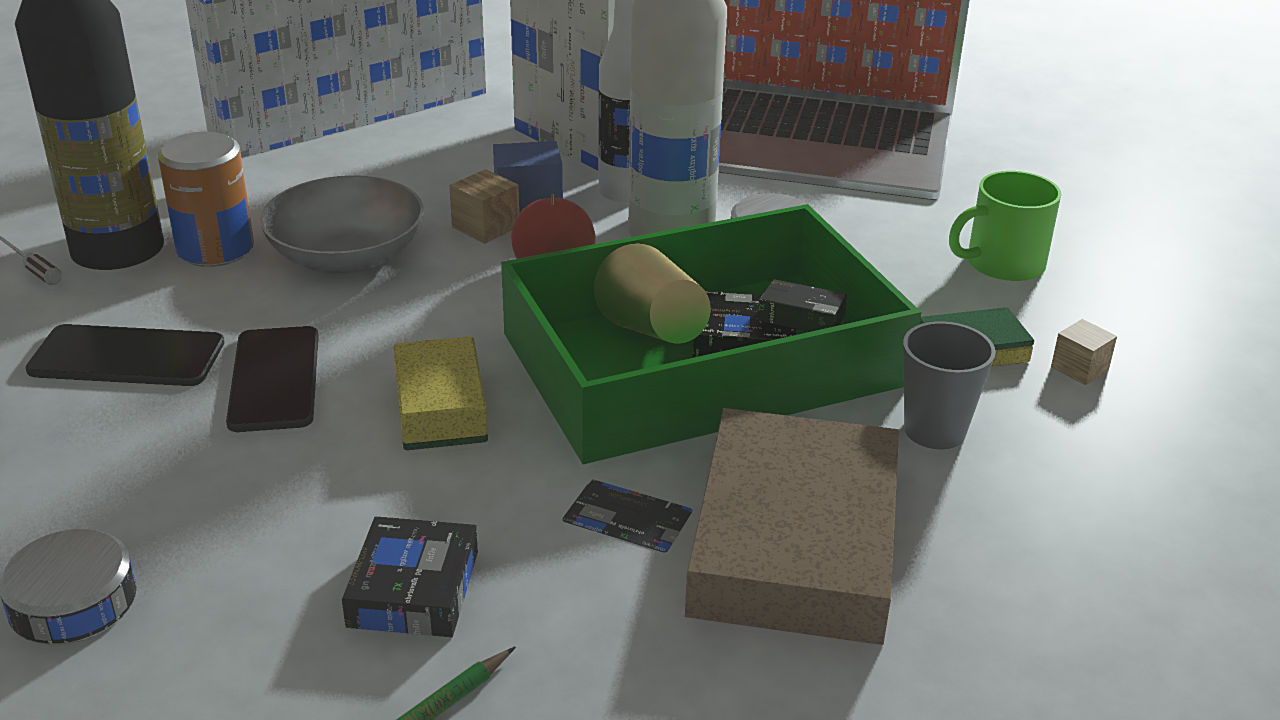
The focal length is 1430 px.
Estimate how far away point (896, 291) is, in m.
1.210
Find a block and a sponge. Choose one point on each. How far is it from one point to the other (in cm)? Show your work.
Block: pixel (530, 169), depth ≈ 143.9 cm
Sponge: pixel (440, 393), depth ≈ 114.3 cm
Gap in the image plane ≈ 22.4 cm
Depth gap = 143.9 - 114.3 = 29.6 cm
Total distance = √(gap in the image plane² + depth gap²) = √(22.4² + 29.6²) = 37.1 cm
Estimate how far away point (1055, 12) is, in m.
1.962
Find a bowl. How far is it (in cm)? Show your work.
Pixel: (342, 222)
Opposite edges: (261, 224), (420, 224)
Size in pixels = 420 - 261 = 159 px
True size ≈ 15.1 cm
Depth = focal length × true size / size in pixels = 1430 × 15.1 / 159 = 135.8 cm
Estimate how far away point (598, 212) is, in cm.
147.0
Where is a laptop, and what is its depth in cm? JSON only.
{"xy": [841, 92], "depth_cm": 167.5}
